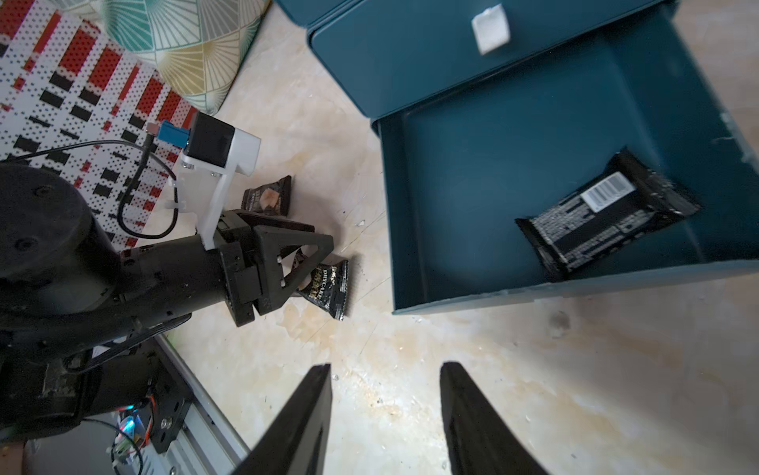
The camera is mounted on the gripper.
Which way, left or right, would I slide the gripper in a photo edit to move it toward the barcode packet at pixel x=628, y=203?
Answer:
right
Is it false that the face-up black packet at pixel x=322, y=289 is closer to the camera than the barcode packet at pixel x=628, y=203?
Answer:
yes
Sweeping the gripper from the image's left edge toward its right edge, which object does it meet first, the face-up black packet at pixel x=322, y=289 or the barcode packet at pixel x=628, y=203?
Answer:
the face-up black packet
